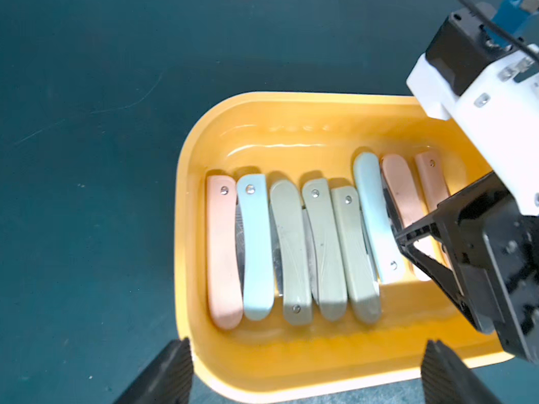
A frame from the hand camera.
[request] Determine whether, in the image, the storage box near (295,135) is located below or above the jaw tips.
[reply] above
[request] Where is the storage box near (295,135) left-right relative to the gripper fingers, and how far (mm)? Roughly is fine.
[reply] left by 11 mm
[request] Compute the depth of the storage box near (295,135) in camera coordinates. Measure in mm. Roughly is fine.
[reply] 258 mm
